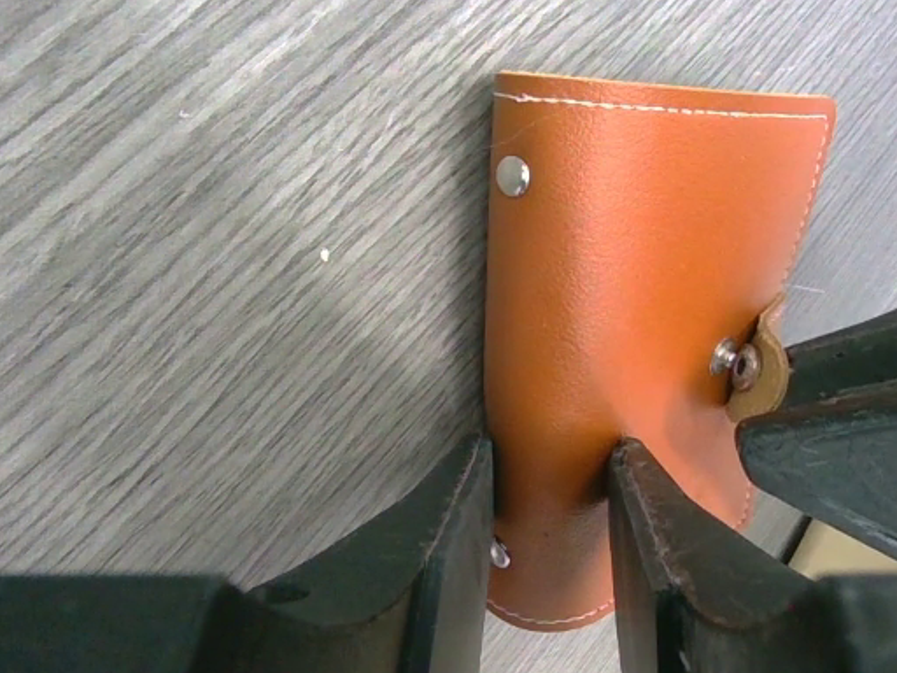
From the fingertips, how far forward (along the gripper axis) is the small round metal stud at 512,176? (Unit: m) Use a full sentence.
In the pointing direction, the distance still to close between the jaws and the small round metal stud at 512,176 is 0.020 m.

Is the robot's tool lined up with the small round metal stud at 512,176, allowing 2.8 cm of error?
No

